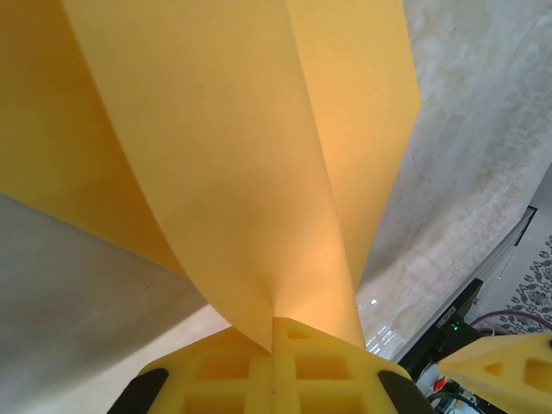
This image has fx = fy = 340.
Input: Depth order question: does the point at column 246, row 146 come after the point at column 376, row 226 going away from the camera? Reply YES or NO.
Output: NO
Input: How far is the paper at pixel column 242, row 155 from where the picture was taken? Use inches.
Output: 2.9in
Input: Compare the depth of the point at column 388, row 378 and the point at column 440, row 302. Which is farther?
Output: The point at column 440, row 302
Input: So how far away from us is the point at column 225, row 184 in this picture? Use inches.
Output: 2.9in
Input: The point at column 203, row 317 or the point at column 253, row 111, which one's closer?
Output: The point at column 253, row 111
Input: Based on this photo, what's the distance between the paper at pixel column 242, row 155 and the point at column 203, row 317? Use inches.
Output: 2.1in
